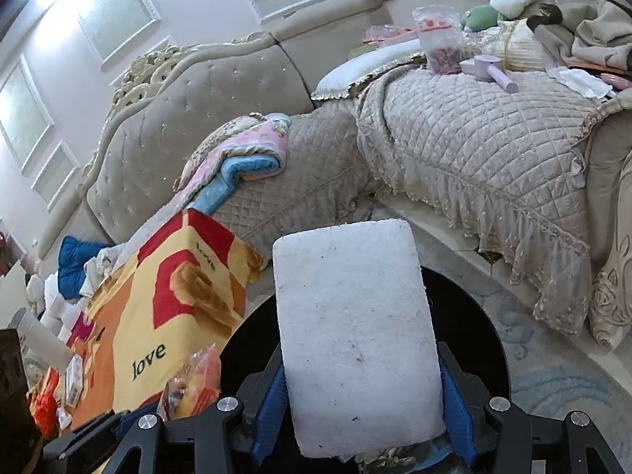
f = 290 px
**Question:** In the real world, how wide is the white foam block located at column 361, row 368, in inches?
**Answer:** around 2.2 in

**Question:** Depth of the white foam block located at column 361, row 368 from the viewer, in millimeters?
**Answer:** around 95 mm

